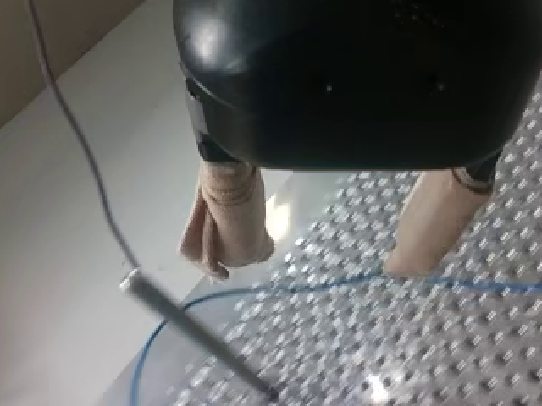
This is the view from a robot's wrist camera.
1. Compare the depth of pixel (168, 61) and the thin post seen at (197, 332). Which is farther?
Pixel (168, 61) lies farther out.
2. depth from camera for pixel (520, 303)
0.314 m, roughly.
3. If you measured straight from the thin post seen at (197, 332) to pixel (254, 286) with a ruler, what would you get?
About 0.133 m.
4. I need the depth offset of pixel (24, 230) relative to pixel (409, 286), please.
By about 1.387 m.
